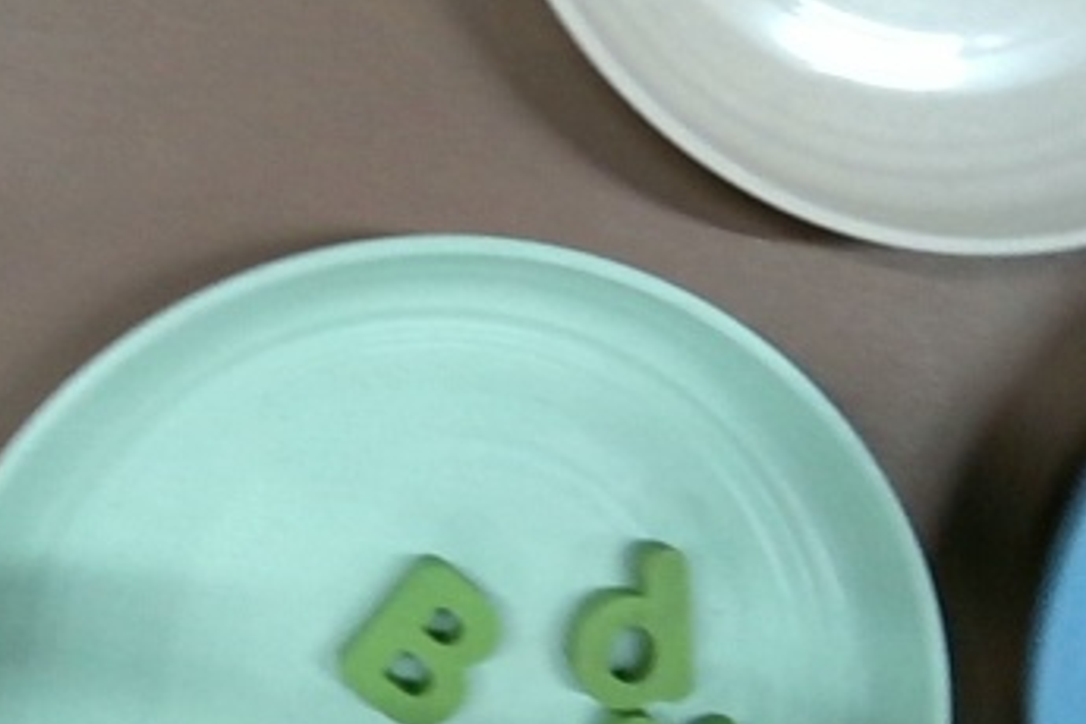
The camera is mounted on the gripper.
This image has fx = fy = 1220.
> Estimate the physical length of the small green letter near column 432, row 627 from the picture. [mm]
31 mm
